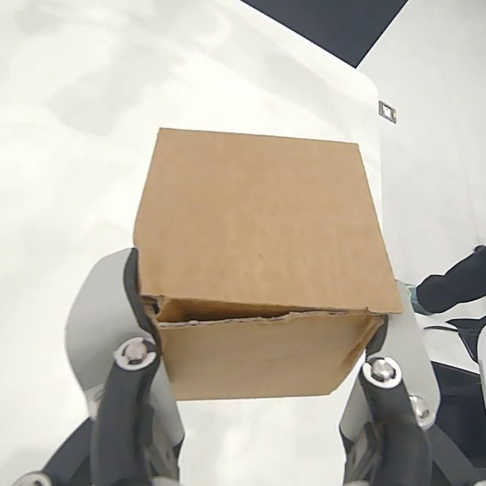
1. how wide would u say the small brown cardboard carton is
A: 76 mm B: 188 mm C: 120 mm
A
